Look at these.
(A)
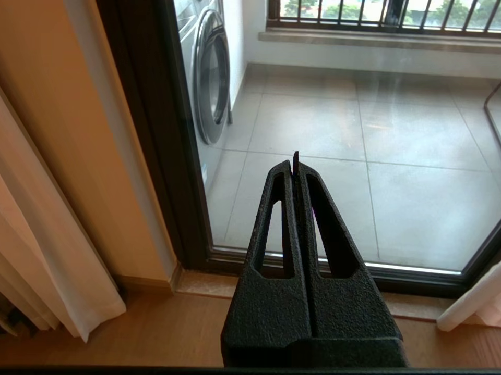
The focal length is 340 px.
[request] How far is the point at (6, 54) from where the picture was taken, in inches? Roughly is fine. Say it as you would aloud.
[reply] Twenty-four inches.
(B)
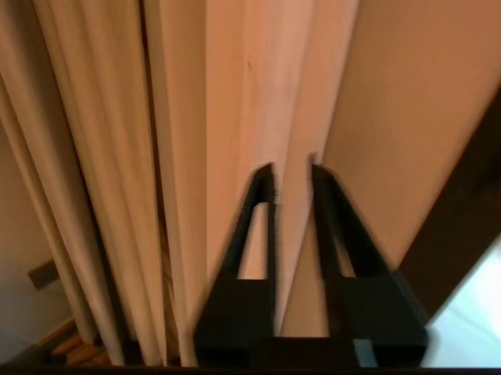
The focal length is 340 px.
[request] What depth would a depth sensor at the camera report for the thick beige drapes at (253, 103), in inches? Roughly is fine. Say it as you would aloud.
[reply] Fifteen inches.
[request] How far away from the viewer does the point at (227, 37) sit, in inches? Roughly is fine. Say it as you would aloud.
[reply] Fourteen inches.
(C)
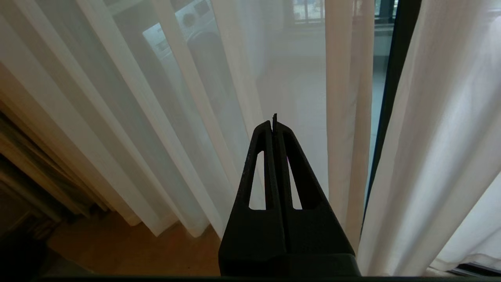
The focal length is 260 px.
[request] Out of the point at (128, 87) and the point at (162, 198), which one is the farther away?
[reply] The point at (162, 198).
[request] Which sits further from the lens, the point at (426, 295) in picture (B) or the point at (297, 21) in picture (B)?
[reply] The point at (426, 295) in picture (B).
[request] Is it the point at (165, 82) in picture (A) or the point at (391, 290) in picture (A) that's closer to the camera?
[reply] The point at (165, 82) in picture (A).
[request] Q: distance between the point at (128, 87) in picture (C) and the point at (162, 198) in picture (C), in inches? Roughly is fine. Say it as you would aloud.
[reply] Twenty-five inches.
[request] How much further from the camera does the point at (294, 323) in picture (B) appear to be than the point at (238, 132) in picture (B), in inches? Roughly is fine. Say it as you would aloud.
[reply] Seventeen inches.
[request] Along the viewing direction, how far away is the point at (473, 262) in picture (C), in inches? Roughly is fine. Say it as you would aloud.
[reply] Thirty-seven inches.
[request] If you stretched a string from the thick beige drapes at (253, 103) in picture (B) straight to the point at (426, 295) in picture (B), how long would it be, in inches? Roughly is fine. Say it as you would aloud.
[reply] Twenty-one inches.
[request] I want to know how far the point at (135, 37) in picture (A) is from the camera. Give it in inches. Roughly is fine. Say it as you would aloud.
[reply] Twenty-six inches.
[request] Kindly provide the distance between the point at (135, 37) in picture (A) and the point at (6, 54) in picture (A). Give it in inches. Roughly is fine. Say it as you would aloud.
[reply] Nine inches.
